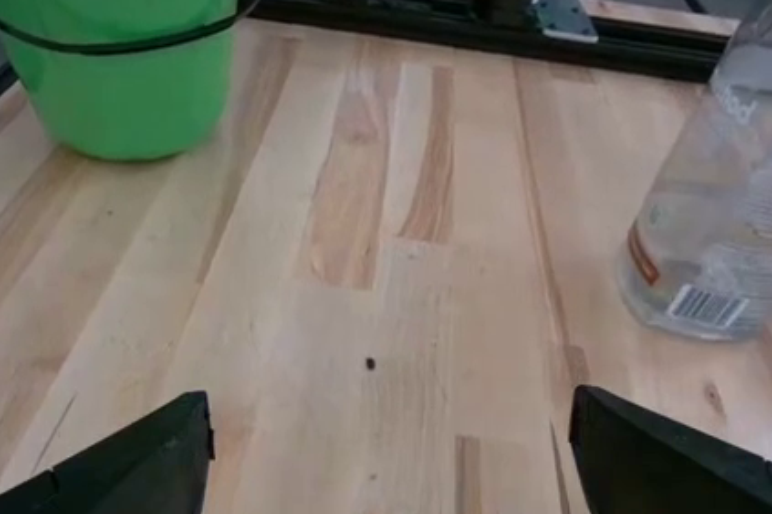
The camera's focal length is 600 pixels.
(1) Say the depth of the shiny green plastic bowl at (114,71). I need it in cm.
Solution: About 30.7 centimetres.
(2) Up or down from the gripper's aim in the wrist cam: how far to the shiny green plastic bowl at (114,71), in cm?
Solution: Jog 7.0 centimetres up.
(3) Where does the shiny green plastic bowl at (114,71) sit, left or right, with respect to the gripper?
Solution: Left, that's it.
